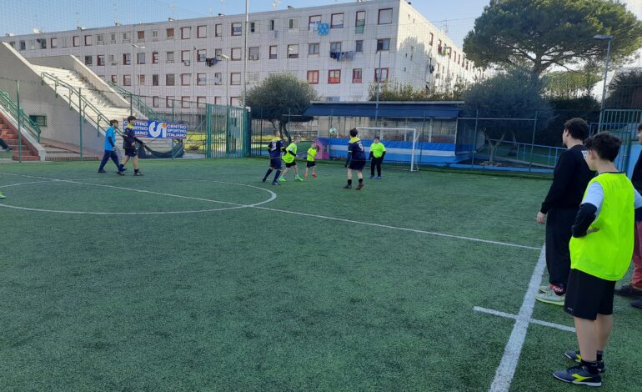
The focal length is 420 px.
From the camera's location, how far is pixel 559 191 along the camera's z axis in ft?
14.6

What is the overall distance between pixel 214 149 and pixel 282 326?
2396 centimetres

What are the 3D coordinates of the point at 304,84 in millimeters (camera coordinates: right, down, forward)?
(-1464, -10025, 37875)

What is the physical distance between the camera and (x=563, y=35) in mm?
36375

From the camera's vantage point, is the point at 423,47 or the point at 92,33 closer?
the point at 423,47

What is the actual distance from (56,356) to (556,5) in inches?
1732

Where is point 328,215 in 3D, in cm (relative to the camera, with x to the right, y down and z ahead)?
(15, 42, 906)

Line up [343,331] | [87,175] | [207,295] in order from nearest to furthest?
[343,331], [207,295], [87,175]

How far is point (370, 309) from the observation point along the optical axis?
430 cm

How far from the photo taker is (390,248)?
21.8 feet

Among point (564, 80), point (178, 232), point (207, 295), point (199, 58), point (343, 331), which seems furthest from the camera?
point (199, 58)

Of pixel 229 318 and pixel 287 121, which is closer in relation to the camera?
pixel 229 318

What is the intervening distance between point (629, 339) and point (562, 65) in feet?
143

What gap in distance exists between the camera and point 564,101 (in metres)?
35.0

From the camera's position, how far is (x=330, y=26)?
49.6m

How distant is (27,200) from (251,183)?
6.26 meters

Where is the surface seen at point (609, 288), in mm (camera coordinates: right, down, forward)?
(2095, 668, 3049)

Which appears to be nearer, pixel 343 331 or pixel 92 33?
pixel 343 331

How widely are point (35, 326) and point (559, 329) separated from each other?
15.8 ft

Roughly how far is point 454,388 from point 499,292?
2.27 meters

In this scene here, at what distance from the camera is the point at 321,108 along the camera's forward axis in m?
32.0

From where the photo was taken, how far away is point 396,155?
26812 mm

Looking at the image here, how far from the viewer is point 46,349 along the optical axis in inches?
129
